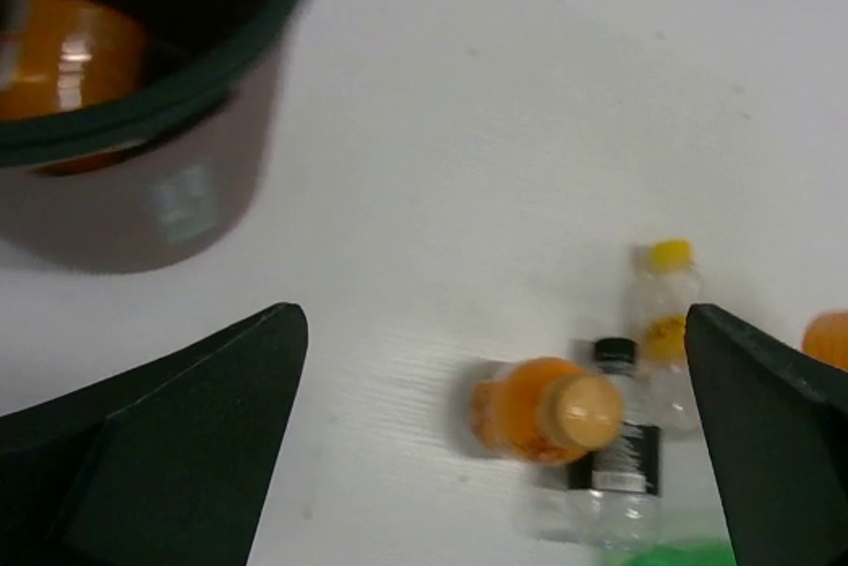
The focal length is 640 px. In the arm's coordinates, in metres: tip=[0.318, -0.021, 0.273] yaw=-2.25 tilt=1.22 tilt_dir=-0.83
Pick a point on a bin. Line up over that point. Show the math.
Bin: at (159, 197)
Where the gripper would land: (341, 395)
Offset right in the picture ≈ -0.094 m
Offset up in the picture ≈ 0.062 m
Picture right, in the arm's axes = (cos(yaw), sin(yaw)) = (cos(-2.25), sin(-2.25)) = (-0.628, -0.778)
Picture up, in the arm's axes = (-sin(yaw), cos(yaw)) = (0.778, -0.628)
Move = offset right × picture right + offset up × picture up = -0.094 × (-0.628, -0.778) + 0.062 × (0.778, -0.628) = (0.107, 0.034) m
Goal = tip + move = (0.318, -0.021) + (0.107, 0.034) = (0.425, 0.013) m
Length of the move = √(0.107² + 0.034²) = 0.112 m
Lined up already (within 0.02 m)? 0.112 ≥ 0.02, so no
